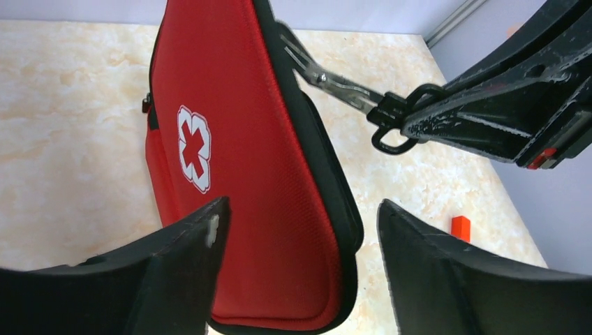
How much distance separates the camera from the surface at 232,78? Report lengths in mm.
~169 mm.
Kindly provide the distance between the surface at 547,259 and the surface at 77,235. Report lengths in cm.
~101.7 cm.
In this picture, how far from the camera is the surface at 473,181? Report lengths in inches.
~28.3 in.
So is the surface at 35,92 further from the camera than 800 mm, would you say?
No.
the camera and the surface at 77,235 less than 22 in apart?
Yes.
